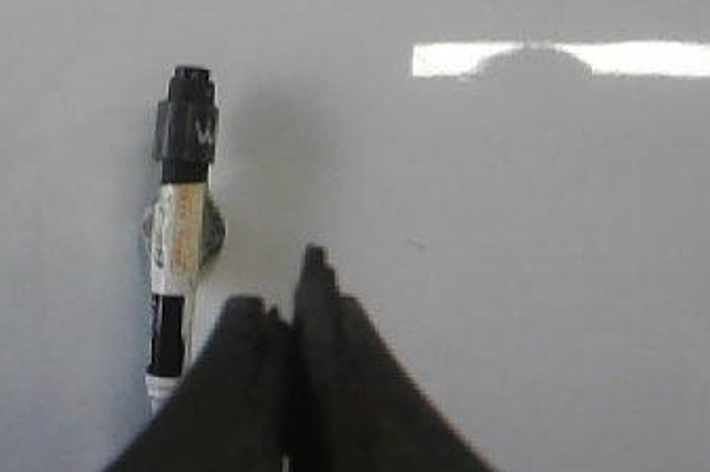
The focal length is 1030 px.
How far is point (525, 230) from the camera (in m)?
0.38
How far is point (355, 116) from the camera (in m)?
0.38
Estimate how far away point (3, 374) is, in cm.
38.7
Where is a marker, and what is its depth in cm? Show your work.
Position in the image: (182, 224)
Edges: (150, 236), (201, 240)
Span in pixels = sqrt((201 - 150)**2 + (240 - 236)**2) = 51 px
Physical span ~ 1.8 cm
Depth = focal length * physical span / span in pixels = 1030 * 1.8 / 51 = 36.4 cm
